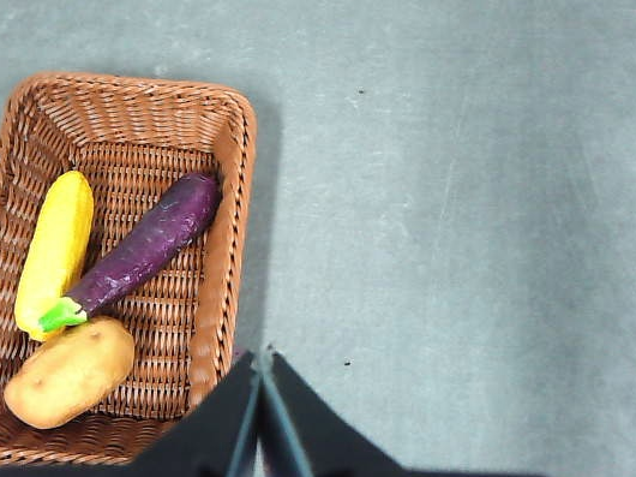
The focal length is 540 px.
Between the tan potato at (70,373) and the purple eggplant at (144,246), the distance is 10 centimetres.
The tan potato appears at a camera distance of 36 centimetres.
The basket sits 43 centimetres from the camera.
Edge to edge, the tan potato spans 6 centimetres.
